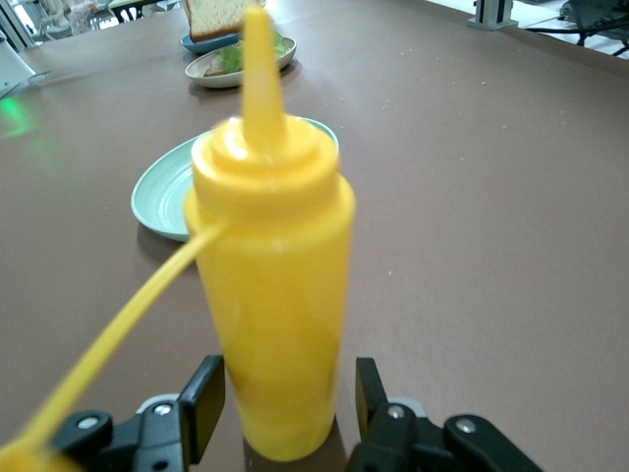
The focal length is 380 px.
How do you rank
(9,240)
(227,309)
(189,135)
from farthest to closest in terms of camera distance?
(189,135), (9,240), (227,309)

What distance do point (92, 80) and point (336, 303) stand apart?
0.947 metres

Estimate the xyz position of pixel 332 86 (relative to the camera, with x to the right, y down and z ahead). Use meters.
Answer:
(0.022, -0.215, 0.538)

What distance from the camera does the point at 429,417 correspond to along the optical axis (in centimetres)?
18.2

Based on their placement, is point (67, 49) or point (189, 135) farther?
point (67, 49)

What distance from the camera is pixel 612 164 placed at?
0.295 m

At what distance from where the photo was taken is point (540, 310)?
0.697 feet

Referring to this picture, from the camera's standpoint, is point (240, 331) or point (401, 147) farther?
point (401, 147)

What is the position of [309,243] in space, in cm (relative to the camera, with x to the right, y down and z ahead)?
(-0.2, 0.1, 9.4)

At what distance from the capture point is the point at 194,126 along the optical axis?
1.703 ft

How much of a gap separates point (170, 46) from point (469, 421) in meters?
1.064

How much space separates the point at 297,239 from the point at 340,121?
1.245 feet

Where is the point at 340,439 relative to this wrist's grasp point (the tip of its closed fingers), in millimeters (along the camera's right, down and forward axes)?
(22, 37, 18)

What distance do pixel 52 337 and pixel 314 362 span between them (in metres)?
0.238

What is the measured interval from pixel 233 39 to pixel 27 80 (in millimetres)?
576

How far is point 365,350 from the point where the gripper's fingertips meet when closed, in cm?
6.4

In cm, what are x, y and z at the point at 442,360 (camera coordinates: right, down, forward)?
(6.7, 6.5, 20.2)

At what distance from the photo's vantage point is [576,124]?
349 millimetres

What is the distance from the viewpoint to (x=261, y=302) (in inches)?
4.06

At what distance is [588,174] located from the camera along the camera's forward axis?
11.48 inches

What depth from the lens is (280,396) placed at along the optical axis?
136 millimetres

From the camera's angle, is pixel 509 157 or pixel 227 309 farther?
pixel 509 157

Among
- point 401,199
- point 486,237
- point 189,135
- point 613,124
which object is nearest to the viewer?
point 486,237

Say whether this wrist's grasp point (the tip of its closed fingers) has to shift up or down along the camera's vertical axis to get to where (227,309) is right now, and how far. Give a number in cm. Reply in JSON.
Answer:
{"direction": "up", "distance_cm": 3.9}

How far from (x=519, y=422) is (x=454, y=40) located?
579 mm

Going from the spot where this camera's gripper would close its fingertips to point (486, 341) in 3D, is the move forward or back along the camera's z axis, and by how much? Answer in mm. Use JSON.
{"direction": "forward", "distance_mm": 41}

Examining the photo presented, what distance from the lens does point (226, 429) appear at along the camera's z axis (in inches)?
7.73
